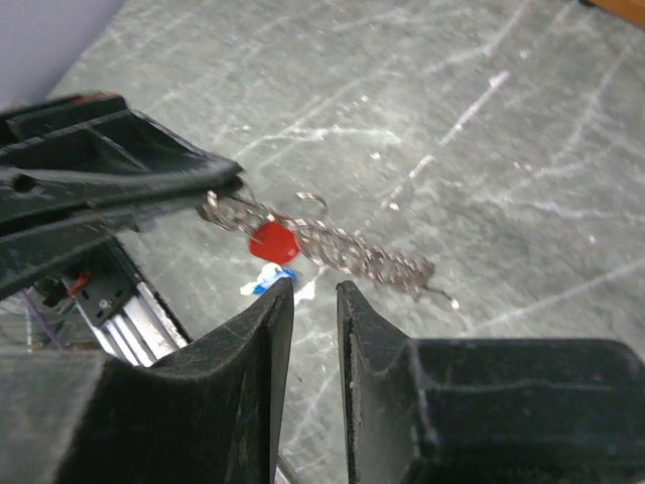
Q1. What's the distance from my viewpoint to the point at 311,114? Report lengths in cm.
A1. Roughly 45.1 centimetres from the viewpoint.

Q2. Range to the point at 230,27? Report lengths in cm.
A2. Close to 51.1 centimetres.

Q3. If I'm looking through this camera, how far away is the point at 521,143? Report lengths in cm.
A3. I'd say 37.9 centimetres.

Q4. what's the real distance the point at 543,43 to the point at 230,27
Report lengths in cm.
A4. About 37.2 centimetres, straight-line.

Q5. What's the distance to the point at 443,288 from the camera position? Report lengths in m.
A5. It's 0.374 metres away.

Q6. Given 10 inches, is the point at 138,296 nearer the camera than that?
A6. no

